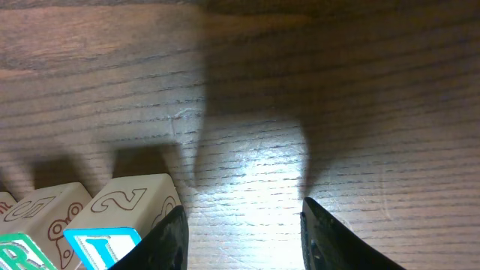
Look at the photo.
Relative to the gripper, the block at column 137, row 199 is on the left.
